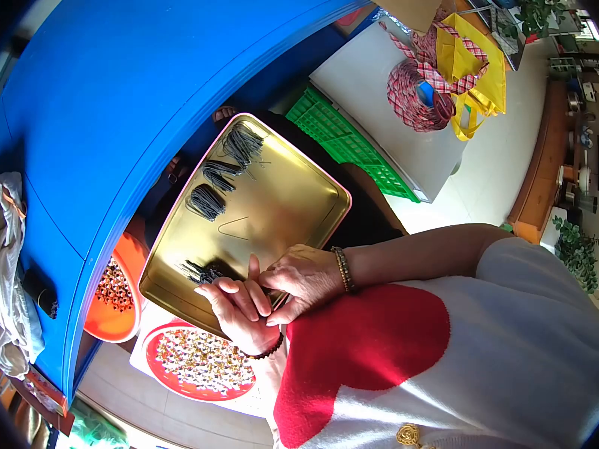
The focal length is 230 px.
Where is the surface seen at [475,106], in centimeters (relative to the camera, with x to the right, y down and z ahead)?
(56.3, -38.3, 50.2)

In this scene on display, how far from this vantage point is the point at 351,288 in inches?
10.11

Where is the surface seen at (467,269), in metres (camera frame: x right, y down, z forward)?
(0.187, 0.050, 0.203)

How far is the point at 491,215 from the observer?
1.20 meters

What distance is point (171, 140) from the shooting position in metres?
0.23

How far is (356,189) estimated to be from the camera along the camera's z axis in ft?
1.49

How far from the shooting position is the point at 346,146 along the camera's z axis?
0.67 meters

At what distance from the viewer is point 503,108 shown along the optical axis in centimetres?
41.3

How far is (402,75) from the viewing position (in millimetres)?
418

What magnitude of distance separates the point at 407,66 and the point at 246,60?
41.7 centimetres

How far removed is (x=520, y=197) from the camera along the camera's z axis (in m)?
1.27

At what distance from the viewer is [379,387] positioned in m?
0.13

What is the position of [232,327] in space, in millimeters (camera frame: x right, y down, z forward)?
(-77, 117, 234)
